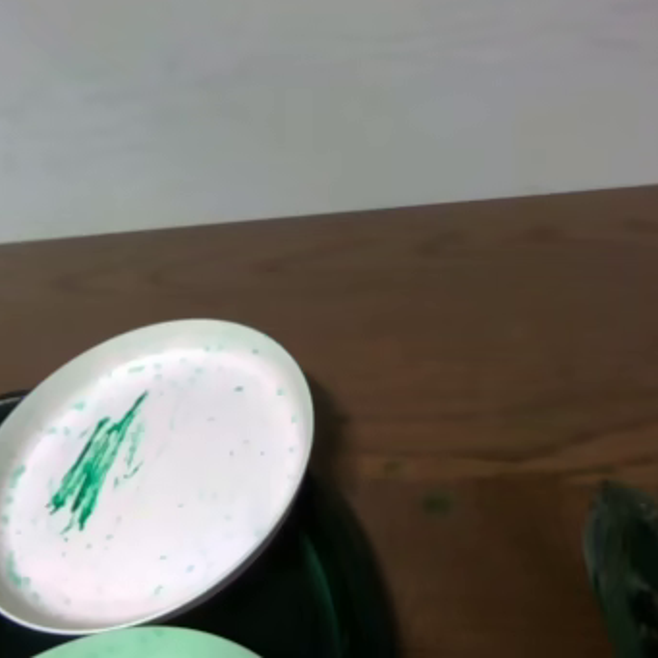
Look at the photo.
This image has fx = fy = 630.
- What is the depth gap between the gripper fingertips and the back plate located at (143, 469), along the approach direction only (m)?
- 0.185 meters
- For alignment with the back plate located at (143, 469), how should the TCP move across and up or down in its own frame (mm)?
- 62 millimeters to the left; 137 millimeters down
